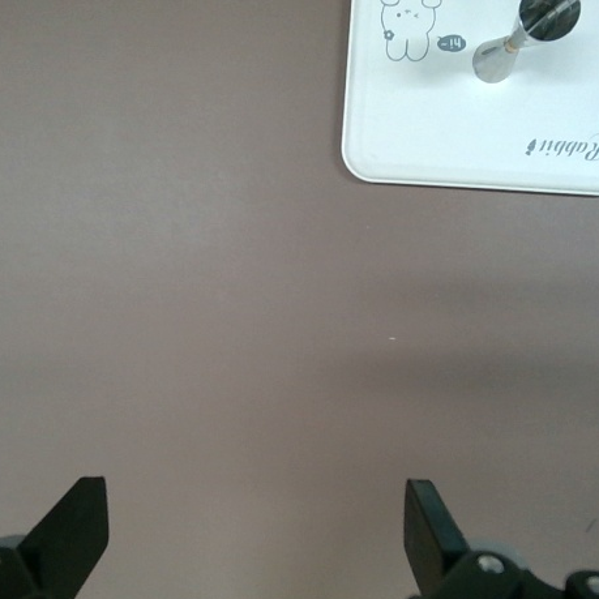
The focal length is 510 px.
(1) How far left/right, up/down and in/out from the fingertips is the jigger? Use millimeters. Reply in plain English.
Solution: About 212 millimetres to the right, 275 millimetres up and 253 millimetres forward.
